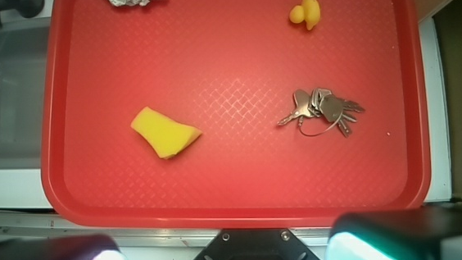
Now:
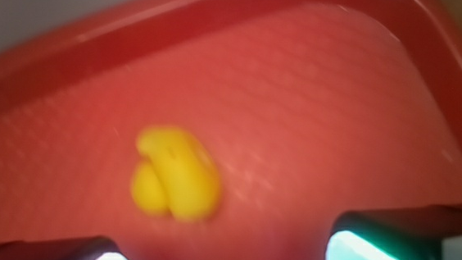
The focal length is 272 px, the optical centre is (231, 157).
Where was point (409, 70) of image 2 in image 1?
[396, 14]
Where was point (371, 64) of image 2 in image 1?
[383, 6]
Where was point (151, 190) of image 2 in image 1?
[301, 13]
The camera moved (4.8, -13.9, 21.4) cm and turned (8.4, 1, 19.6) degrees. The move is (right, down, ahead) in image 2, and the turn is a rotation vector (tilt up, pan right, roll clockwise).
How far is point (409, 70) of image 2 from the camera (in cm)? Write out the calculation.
Match in image 1: (396, 14)
Lens distortion: too large to triangulate
Depth ≈ 11.8 cm
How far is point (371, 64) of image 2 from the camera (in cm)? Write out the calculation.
Match in image 1: (383, 6)
Lens distortion: too large to triangulate
Depth ≈ 12.0 cm
